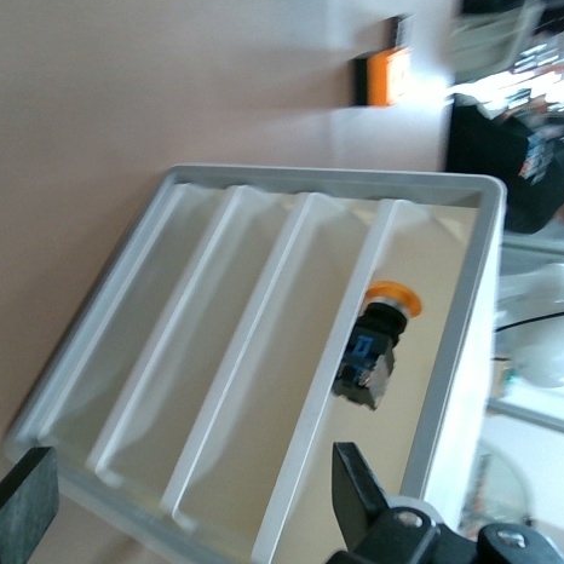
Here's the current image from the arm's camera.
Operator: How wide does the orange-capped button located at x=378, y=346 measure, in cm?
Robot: 3
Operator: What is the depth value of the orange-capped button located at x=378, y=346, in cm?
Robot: 29
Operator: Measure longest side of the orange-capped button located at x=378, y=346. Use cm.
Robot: 8
